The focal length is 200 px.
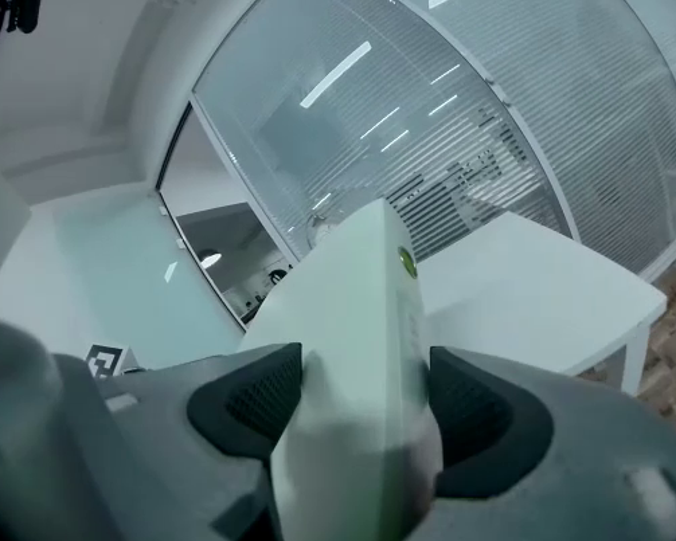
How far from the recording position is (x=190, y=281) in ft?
4.38

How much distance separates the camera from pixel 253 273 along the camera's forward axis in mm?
3178

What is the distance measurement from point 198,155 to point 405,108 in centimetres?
218.7

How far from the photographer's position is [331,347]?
0.334 feet

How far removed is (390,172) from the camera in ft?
2.12

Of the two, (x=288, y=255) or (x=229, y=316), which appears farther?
(x=229, y=316)

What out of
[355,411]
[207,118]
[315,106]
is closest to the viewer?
[355,411]

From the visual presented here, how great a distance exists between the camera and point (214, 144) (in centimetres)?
89.4

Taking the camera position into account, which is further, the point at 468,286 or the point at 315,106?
the point at 315,106

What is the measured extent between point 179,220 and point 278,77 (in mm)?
1643

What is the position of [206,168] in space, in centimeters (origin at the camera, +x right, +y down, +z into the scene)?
(-142.1, -102.9, 183.5)

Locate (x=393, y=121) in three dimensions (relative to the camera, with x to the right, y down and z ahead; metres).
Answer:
(0.176, -0.509, 0.567)

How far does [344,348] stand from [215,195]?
2.34 meters

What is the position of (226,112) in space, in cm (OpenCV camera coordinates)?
(-59.4, -77.5, 80.3)

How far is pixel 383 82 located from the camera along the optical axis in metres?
0.52

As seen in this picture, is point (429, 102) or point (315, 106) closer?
point (429, 102)

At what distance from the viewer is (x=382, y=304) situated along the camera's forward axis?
92 millimetres

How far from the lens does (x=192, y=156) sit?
67.34 inches

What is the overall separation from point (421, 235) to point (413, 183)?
0.638 feet

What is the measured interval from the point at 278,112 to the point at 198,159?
5.507ft

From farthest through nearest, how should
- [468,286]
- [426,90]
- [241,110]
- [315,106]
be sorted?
[241,110] > [315,106] > [426,90] > [468,286]

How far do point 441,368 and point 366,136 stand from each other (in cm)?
75.9

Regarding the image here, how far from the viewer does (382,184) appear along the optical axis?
2.223 feet
